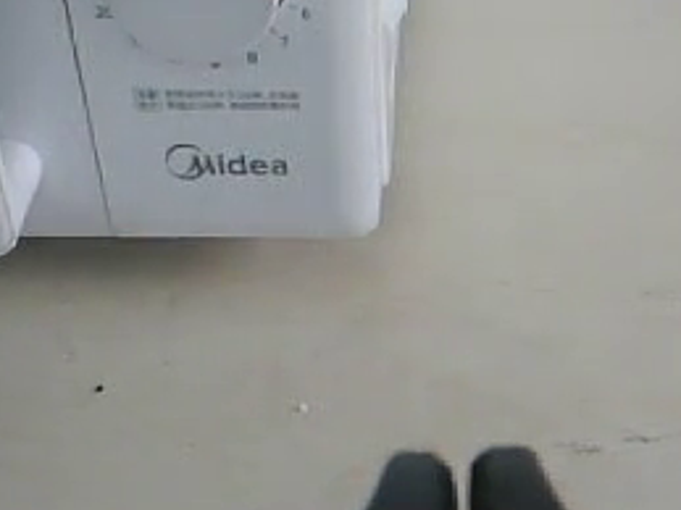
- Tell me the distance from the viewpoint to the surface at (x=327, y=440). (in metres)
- 0.36 metres.
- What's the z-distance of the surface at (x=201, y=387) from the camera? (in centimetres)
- 38 centimetres.
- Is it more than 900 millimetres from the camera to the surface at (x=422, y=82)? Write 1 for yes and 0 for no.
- 0
